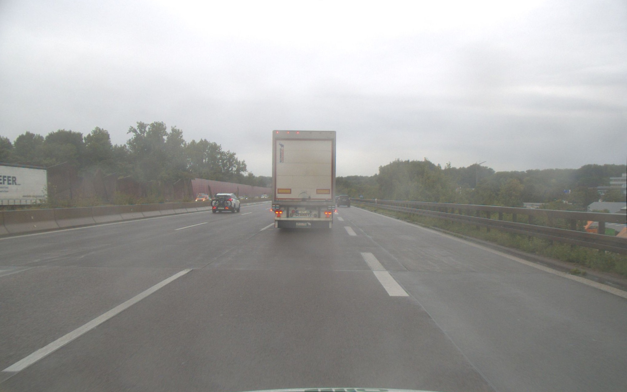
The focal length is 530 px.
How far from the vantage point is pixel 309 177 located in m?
20.5

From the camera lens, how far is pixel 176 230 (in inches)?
860

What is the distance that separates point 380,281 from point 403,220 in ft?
74.1

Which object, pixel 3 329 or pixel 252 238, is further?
pixel 252 238

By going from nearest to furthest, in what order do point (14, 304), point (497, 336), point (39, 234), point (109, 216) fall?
point (497, 336) < point (14, 304) < point (39, 234) < point (109, 216)

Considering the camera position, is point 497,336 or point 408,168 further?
point 408,168

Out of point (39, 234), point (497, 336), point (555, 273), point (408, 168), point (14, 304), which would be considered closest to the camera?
point (497, 336)

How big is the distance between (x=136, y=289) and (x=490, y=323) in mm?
5360

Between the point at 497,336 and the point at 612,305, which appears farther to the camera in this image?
the point at 612,305

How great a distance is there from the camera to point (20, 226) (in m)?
18.9

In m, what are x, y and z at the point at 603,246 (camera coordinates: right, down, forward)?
(5.92, 1.05, 10.93)

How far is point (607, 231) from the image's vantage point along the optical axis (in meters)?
11.8

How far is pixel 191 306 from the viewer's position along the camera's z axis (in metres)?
7.26

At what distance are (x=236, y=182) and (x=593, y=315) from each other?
15.1 m

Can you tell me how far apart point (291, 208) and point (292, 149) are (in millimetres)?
2200

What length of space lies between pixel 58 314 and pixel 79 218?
1873cm

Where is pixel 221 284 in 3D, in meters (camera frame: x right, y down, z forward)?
(-1.64, 1.47, 8.89)

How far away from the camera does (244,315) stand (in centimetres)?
672

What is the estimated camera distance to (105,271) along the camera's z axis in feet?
33.4

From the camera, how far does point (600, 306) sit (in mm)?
7385

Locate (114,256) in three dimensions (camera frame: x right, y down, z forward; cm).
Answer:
(-488, 146, 1259)

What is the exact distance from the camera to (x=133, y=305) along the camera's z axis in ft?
23.7

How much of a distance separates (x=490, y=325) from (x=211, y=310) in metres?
3.51
